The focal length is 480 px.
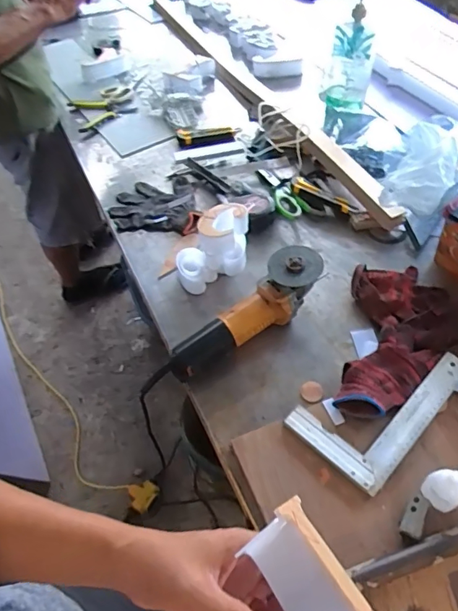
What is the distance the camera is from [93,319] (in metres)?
1.680

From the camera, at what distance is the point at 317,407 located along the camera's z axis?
0.684 m

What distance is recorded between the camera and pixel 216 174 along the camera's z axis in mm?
1027

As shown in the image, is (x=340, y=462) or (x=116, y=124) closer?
(x=340, y=462)

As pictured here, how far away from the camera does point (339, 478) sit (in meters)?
0.620

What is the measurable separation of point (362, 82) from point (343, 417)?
0.805m

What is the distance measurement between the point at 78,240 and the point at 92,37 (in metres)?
0.613

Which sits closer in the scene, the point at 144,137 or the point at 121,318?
the point at 144,137

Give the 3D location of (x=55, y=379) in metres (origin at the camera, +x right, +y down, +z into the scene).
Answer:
(-0.552, 0.237, 1.547)

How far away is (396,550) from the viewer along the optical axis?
1.796 ft

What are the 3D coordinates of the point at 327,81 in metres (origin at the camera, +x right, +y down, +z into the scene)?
(0.242, -0.546, 1.162)

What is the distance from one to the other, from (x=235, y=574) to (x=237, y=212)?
54.2cm

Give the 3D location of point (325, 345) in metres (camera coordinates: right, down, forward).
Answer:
(0.157, 0.065, 0.765)

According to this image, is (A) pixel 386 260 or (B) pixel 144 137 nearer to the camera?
(A) pixel 386 260

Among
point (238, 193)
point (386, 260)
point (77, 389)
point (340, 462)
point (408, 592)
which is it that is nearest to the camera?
point (408, 592)

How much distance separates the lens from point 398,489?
601 mm

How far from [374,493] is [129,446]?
0.967m

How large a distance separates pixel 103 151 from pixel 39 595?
864 mm

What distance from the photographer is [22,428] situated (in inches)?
55.95

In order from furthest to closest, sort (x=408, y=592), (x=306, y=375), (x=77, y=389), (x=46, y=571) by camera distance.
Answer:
(x=77, y=389) → (x=306, y=375) → (x=408, y=592) → (x=46, y=571)

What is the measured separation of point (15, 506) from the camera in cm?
40.4

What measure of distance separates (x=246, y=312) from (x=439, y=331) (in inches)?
12.17

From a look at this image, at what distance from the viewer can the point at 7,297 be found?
1.758m
